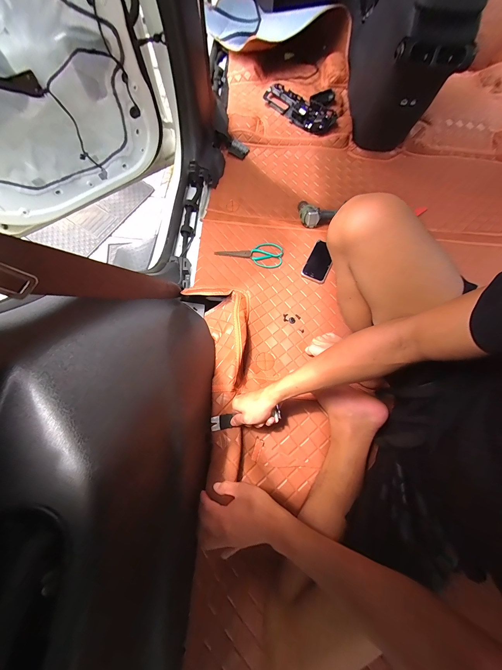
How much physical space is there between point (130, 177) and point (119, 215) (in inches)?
21.53

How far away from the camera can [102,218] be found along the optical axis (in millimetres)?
1405

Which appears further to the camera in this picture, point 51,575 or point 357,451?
point 357,451

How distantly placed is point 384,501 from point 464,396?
236 millimetres

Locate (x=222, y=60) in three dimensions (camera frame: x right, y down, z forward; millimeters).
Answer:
(-121, -1184, 1105)

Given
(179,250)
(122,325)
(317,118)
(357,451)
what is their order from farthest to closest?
1. (317,118)
2. (179,250)
3. (357,451)
4. (122,325)

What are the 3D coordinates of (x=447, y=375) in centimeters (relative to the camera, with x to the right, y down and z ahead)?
(33.1, 6.9, 43.2)

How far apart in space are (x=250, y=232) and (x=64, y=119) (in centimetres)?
57.4

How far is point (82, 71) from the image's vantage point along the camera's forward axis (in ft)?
2.065

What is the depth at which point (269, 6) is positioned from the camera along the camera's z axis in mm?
1141

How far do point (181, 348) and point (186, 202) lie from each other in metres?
0.646

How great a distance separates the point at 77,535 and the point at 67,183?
1008 millimetres

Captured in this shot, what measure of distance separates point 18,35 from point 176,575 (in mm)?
1072

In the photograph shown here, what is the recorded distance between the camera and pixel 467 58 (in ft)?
2.259

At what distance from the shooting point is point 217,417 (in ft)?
1.921

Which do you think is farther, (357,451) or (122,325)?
(357,451)

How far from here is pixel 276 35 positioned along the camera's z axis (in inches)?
47.90

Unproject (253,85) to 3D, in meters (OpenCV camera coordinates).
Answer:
(0.009, -1.079, 1.107)

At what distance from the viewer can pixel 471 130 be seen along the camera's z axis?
989 millimetres

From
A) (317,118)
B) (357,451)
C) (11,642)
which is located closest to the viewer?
(11,642)

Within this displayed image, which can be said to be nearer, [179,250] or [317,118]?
[179,250]

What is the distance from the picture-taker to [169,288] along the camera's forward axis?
0.650 metres

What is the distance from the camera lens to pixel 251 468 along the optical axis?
1.850 feet
